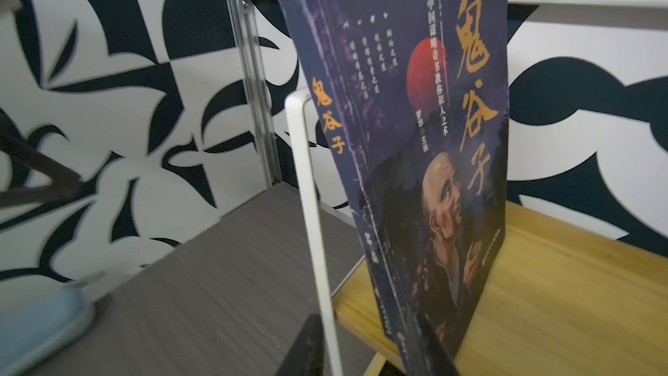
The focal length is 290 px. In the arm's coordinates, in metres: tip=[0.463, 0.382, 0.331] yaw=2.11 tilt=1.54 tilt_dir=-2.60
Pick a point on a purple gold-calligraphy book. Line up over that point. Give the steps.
Purple gold-calligraphy book: pixel (423, 147)
Spot straight below the gripper: below the image
Error right in the image ≈ 0.031 m
Error up in the image ≈ 0.075 m
Image right, in the arm's axes = (cos(yaw), sin(yaw)) = (cos(2.11), sin(2.11)) = (-0.513, 0.858)
Image up, in the arm's axes = (-sin(yaw), cos(yaw)) = (-0.858, -0.513)
Move = error right × image right + error up × image up = 0.031 × (-0.513, 0.858) + 0.075 × (-0.858, -0.513) = (-0.080, -0.012) m
Target = tip + move = (0.463, 0.382) + (-0.080, -0.012) = (0.383, 0.370) m
Length of the move = √((-0.080)² + (-0.012)²) = 0.081 m
Already lined up (within 0.02 m)? 0.081 ≥ 0.02, so no
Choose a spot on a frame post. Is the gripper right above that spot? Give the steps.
Frame post: pixel (314, 210)
Spot straight below the gripper: below the image
Error right in the image ≈ -0.029 m
Error up in the image ≈ 0.074 m
Image right, in the arm's axes = (cos(yaw), sin(yaw)) = (cos(2.11), sin(2.11)) = (-0.513, 0.858)
Image up, in the arm's axes = (-sin(yaw), cos(yaw)) = (-0.858, -0.513)
Move = error right × image right + error up × image up = -0.029 × (-0.513, 0.858) + 0.074 × (-0.858, -0.513) = (-0.049, -0.063) m
Target = tip + move = (0.463, 0.382) + (-0.049, -0.063) = (0.414, 0.319) m
Length of the move = √((-0.049)² + (-0.063)²) = 0.080 m
Lined up (within 0.02 m)? 0.080 ≥ 0.02, so no
